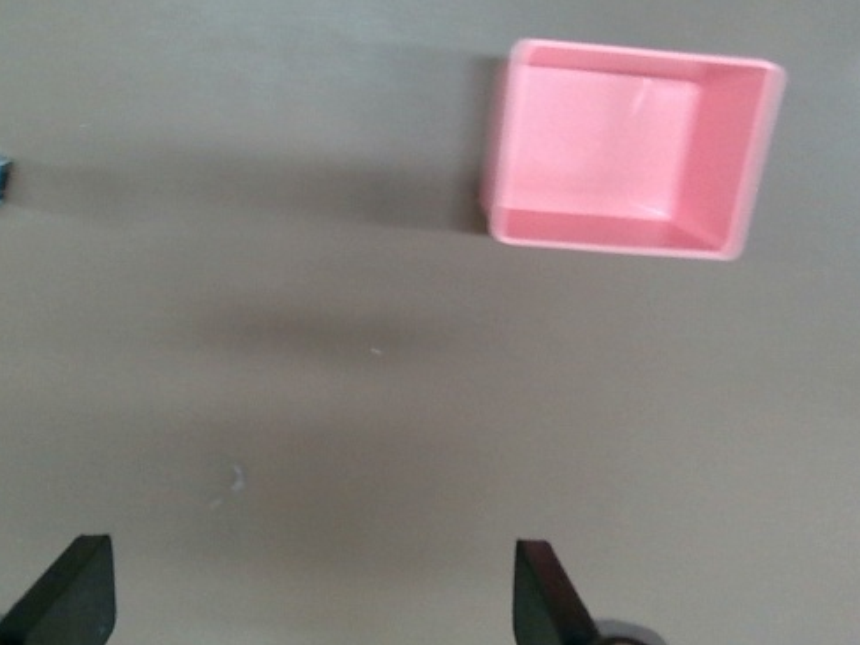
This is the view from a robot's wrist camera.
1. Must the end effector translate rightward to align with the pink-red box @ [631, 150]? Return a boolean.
True
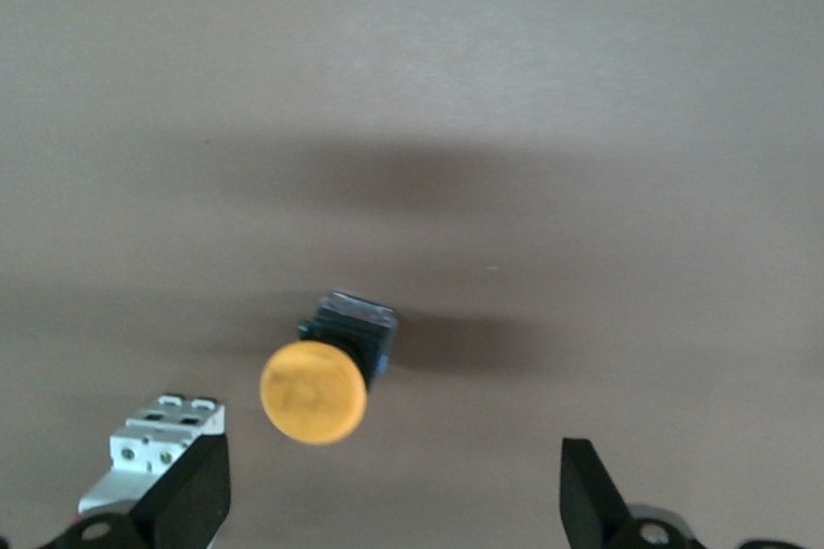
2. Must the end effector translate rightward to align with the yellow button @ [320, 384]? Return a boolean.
False
